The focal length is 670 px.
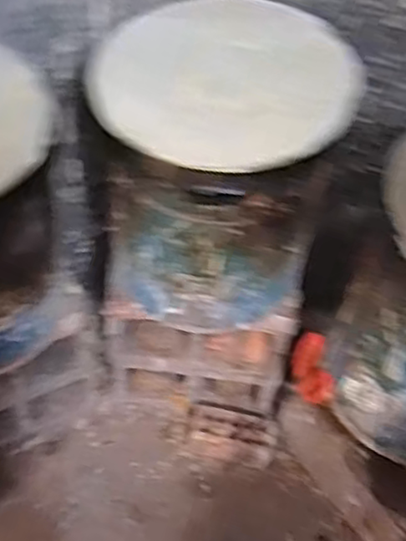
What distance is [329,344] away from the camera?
1081mm

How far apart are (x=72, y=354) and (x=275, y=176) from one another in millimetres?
565

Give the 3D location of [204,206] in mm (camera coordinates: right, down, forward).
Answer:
(-1, -80, 932)

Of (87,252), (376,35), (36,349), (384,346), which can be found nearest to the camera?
(384,346)

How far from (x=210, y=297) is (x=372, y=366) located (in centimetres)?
26.4

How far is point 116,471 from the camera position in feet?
4.313

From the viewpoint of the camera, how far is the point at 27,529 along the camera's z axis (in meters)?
1.220

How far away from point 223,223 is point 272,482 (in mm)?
600

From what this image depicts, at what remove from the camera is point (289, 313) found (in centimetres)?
117.1

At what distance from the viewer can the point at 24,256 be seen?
917mm

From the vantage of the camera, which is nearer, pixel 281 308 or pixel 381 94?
pixel 281 308

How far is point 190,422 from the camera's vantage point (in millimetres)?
1334

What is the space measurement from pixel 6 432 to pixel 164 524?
383 mm

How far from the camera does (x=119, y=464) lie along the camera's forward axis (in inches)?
52.02

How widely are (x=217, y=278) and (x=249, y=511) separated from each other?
525 mm

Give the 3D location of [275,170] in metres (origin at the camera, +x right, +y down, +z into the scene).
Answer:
(0.088, -0.120, 0.901)

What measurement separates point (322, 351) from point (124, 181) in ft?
1.350

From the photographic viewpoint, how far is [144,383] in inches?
55.10

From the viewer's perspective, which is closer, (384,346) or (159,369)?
(384,346)

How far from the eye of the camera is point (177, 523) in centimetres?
126.9

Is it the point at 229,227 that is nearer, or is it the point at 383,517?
the point at 229,227

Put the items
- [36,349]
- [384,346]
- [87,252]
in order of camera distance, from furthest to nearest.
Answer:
[87,252]
[36,349]
[384,346]

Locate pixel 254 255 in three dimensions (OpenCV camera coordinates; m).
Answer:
(0.073, -0.017, 1.015)
